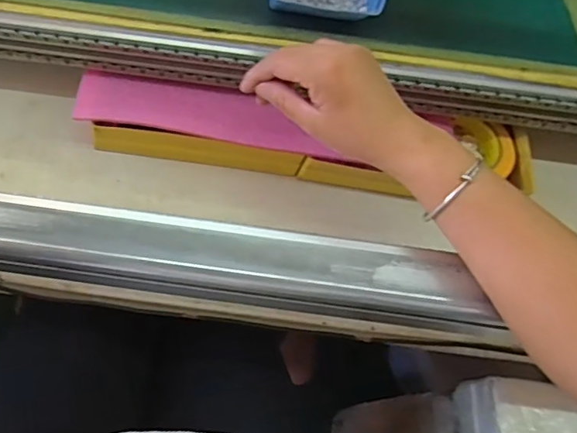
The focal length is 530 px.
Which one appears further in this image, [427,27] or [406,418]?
[406,418]

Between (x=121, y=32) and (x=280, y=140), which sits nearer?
(x=121, y=32)

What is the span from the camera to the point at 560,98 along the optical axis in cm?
58.7

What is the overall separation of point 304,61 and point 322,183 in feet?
0.653

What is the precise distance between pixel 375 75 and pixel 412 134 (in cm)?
5.2

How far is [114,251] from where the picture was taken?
0.387m

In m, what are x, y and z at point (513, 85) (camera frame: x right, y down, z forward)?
(0.209, -0.130, 0.572)

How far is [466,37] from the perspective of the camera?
0.605 meters

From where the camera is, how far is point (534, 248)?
0.413m

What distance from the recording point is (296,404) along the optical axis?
1064 millimetres

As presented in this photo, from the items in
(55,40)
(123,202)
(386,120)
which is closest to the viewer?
(386,120)

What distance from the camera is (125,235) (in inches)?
15.29

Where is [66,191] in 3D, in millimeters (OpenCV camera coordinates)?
(-227, -25, 508)

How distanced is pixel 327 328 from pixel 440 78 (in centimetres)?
26.3

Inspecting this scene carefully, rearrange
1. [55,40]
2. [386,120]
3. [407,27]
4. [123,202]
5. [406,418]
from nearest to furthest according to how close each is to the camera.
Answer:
[386,120] → [55,40] → [123,202] → [407,27] → [406,418]

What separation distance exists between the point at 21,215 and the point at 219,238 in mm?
153

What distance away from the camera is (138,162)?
1.784 feet

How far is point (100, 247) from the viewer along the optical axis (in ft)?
1.266

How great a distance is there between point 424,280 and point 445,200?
0.065 meters

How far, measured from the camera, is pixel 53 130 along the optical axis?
532mm

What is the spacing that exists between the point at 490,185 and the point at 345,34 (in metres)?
0.218

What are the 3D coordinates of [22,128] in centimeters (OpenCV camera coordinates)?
(-29.0, -9.5, 52.6)

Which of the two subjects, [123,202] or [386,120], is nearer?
[386,120]
